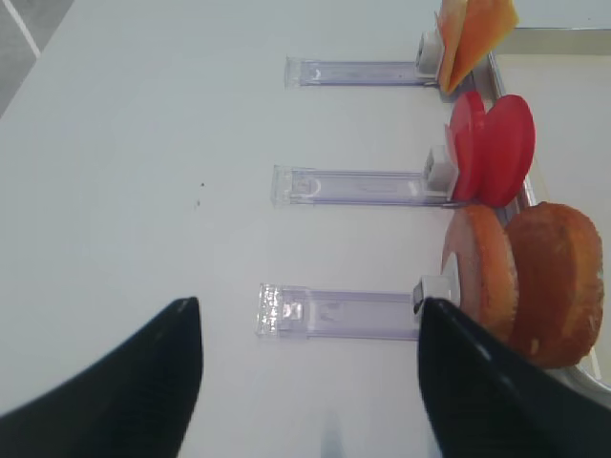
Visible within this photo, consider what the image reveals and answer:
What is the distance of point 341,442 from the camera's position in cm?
28.8

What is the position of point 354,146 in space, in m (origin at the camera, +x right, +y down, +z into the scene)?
(0.044, -0.057, 0.432)

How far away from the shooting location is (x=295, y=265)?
360 mm

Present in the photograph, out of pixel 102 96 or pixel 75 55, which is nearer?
pixel 102 96

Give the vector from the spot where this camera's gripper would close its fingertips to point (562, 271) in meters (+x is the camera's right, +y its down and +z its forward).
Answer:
(0.135, 0.006, 0.130)

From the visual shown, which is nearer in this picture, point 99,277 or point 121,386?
point 121,386

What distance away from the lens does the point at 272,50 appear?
0.525m

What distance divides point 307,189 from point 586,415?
0.341 metres

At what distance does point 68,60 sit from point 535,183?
19.65 inches

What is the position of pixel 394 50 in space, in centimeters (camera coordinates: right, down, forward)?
(9.6, -17.2, 51.2)

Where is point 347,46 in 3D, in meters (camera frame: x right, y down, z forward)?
(0.046, -0.179, 0.521)

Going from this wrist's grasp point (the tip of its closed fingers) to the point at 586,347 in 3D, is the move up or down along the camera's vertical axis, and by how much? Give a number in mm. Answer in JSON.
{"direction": "down", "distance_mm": 44}

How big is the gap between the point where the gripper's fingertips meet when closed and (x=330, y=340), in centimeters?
21.4

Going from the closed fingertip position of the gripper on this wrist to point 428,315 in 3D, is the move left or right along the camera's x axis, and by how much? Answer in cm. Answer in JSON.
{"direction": "right", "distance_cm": 2.7}

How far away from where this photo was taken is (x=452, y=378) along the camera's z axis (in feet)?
0.312

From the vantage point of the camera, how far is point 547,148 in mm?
419

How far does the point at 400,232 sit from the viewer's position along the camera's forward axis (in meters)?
0.374

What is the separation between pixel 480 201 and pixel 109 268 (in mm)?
293

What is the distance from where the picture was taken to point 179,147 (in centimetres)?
44.0

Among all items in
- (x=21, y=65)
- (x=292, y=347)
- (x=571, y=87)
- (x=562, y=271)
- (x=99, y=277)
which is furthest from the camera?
(x=21, y=65)

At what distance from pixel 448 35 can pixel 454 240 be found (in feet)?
0.787

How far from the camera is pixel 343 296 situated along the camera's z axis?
34.3 centimetres

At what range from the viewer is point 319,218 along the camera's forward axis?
38.5cm

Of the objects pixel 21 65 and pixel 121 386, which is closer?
pixel 121 386

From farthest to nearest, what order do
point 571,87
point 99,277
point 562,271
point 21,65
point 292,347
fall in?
point 21,65 → point 571,87 → point 99,277 → point 292,347 → point 562,271

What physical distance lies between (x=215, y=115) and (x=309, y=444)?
0.309m

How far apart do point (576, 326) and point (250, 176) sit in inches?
10.69
